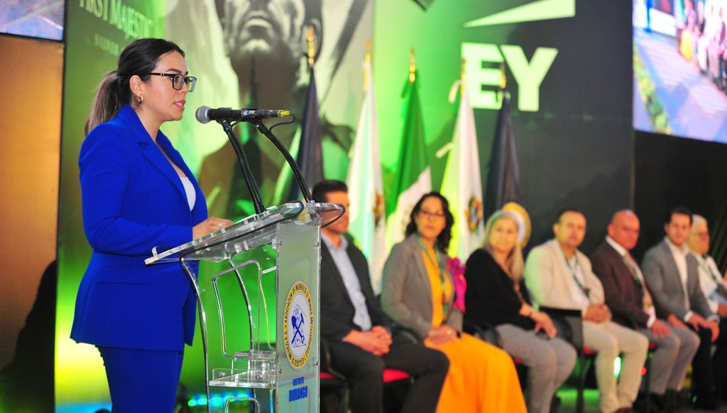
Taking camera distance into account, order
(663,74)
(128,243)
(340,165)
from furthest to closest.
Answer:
(663,74)
(340,165)
(128,243)

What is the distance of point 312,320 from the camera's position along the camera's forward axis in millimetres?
2367

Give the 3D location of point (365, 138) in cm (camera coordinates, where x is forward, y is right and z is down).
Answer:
(617, 1, -51)

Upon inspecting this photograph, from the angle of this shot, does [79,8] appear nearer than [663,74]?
Yes

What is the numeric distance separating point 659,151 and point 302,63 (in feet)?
12.2

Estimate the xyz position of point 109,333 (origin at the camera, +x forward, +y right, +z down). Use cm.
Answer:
(220, -68, 34)

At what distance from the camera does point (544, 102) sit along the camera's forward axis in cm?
726

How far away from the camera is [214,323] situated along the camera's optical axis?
222 centimetres

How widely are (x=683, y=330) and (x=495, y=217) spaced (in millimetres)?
1978

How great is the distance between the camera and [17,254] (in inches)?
160

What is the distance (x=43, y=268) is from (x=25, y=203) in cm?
34

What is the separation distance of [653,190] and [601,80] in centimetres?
116

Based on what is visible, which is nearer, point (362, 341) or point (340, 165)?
point (362, 341)

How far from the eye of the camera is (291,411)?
2199mm

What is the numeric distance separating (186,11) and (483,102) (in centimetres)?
283

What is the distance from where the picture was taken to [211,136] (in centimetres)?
548

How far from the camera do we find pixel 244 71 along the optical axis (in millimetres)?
5672

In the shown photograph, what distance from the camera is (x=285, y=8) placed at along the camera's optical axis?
232 inches

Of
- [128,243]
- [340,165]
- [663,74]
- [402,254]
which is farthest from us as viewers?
[663,74]

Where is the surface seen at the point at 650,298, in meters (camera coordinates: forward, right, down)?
(6.66, 2.33, 0.75)

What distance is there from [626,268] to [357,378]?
3062 millimetres

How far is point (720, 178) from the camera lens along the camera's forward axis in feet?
26.8

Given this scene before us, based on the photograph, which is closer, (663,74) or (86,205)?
(86,205)
